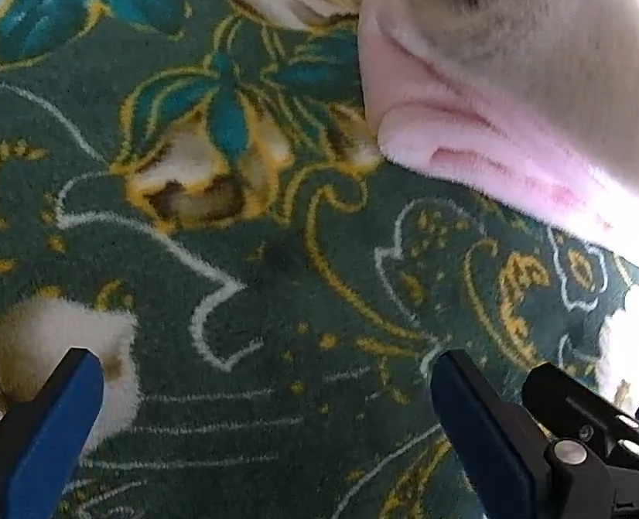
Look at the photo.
[INFO] depth reading for pixel <444, 168>: 191 mm
[INFO] depth reading for the folded fleece garment at <521, 22>: 99 mm
[INFO] depth reading for the floral blanket at <188, 237>: 145 mm
[INFO] depth reading for pixel <329, 397>: 147 mm
[INFO] depth reading for pixel <626, 316>: 235 mm
[INFO] depth reading for pixel <156, 438>: 122 mm
[INFO] camera depth of pixel <119, 247>: 134 mm
[INFO] viewer distance to pixel <313, 496>: 135 mm
